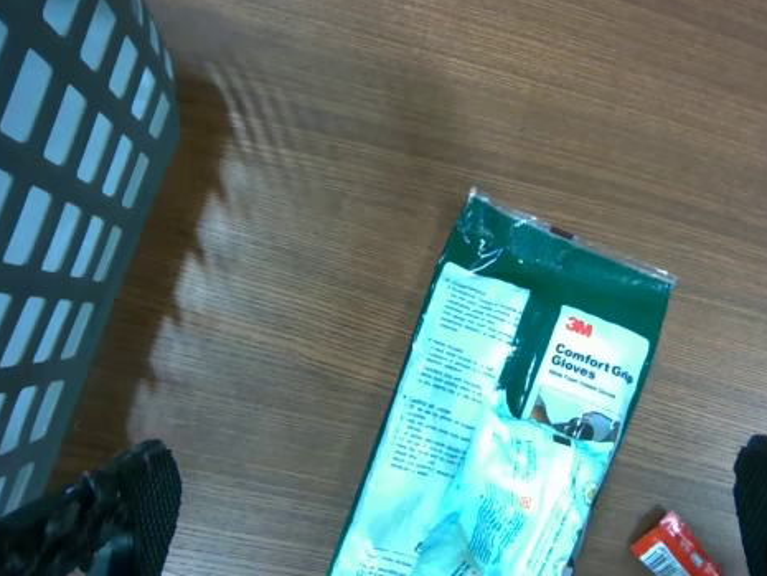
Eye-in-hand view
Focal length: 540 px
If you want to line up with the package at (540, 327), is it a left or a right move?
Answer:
Right, as far as I can tell.
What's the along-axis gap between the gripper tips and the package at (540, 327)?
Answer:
7.4 in along the approach axis.
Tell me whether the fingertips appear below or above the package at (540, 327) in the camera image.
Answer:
The fingertips appear below the package at (540, 327) in the camera image.
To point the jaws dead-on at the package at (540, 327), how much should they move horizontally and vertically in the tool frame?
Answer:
It's 1.8 in to the right and 3.3 in down.
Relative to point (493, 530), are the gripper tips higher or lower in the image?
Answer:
The gripper tips are higher in the image.
